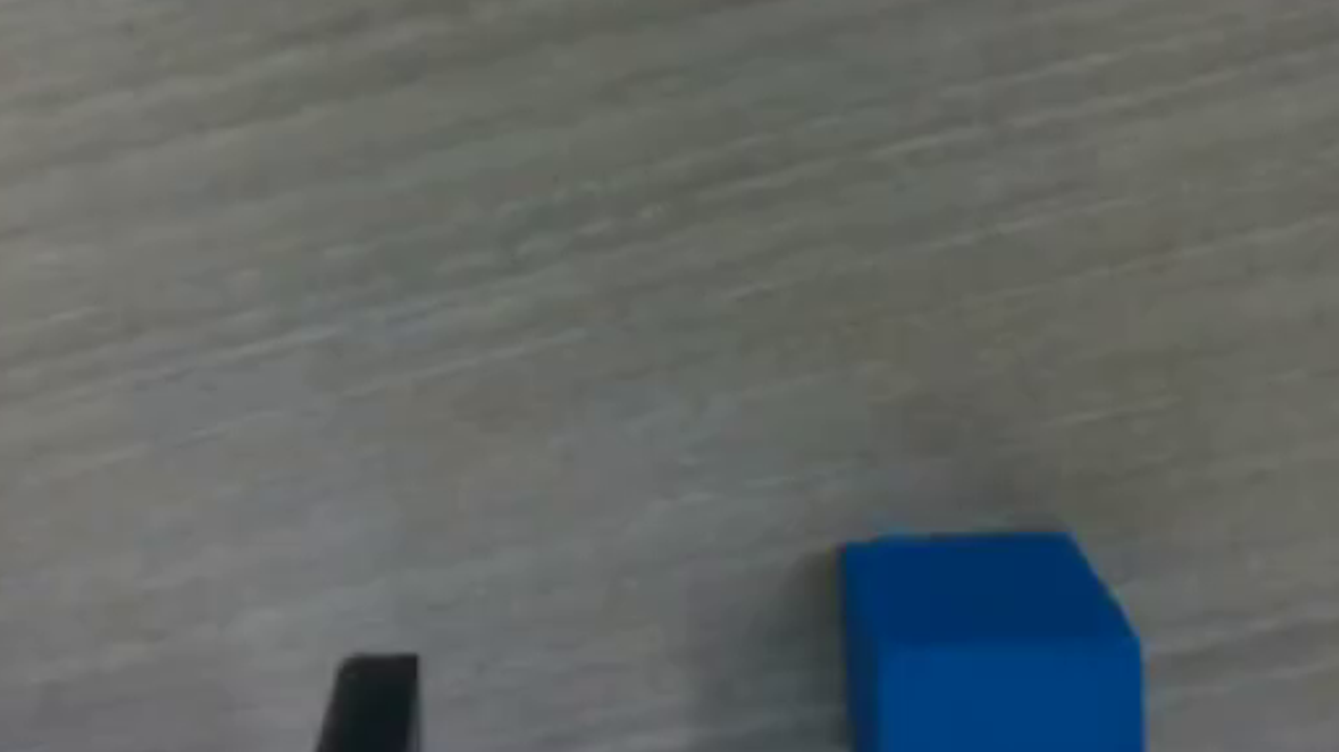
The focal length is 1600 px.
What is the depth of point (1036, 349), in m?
0.176
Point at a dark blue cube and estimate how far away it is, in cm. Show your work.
Position in the image: (991, 651)
Edge pixels: (847, 648), (1138, 648)
Apparent size = 1138 - 847 = 291 px
Physical size ≈ 3.0 cm
Depth = focal length · physical size / apparent size = 1600 · 3.0 / 291 = 16.5 cm
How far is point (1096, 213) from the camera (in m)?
0.173
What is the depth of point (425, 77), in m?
0.172
